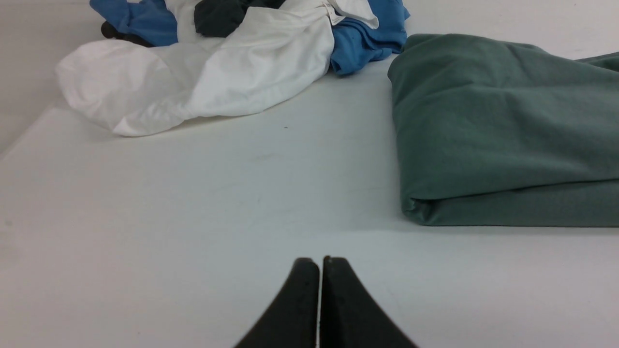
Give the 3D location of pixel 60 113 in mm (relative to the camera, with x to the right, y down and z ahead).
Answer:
(-269, -71, 470)

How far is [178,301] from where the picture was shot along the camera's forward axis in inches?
10.94

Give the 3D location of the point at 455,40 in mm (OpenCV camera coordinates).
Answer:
(127, -122, 385)

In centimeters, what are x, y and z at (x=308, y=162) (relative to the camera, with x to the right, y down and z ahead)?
(-0.2, -1.5, 37.8)

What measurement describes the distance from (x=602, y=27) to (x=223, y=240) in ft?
1.787

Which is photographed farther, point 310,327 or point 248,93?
point 248,93

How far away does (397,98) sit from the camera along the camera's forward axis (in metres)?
0.408

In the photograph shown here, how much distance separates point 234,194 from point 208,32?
0.833 ft

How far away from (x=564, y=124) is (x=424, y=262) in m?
0.137

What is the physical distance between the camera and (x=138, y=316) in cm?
27.2

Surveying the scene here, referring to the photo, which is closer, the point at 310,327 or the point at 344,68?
the point at 310,327

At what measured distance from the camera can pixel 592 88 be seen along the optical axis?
34.0 centimetres

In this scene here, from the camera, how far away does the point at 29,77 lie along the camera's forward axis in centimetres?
56.4

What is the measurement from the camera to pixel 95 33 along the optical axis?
0.666 metres

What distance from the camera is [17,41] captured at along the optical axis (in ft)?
2.156

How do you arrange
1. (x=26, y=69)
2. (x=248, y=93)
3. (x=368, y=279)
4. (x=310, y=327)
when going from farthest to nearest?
1. (x=26, y=69)
2. (x=248, y=93)
3. (x=368, y=279)
4. (x=310, y=327)

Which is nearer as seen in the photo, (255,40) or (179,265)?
(179,265)

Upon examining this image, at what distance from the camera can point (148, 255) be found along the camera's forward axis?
0.309 meters

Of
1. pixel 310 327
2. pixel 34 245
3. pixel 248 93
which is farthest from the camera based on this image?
pixel 248 93

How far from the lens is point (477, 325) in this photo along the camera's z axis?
9.85 inches

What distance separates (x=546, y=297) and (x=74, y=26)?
2.427ft

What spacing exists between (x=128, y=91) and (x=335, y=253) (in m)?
0.324

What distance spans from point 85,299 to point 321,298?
0.240 meters
